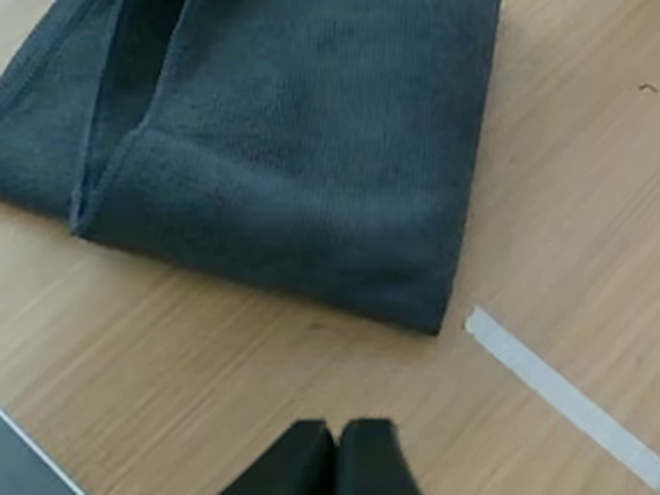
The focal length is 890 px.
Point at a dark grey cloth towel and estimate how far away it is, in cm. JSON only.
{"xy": [244, 97], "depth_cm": 35.5}
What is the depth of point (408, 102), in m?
0.362
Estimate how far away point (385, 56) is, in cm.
36.9
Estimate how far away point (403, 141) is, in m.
0.354
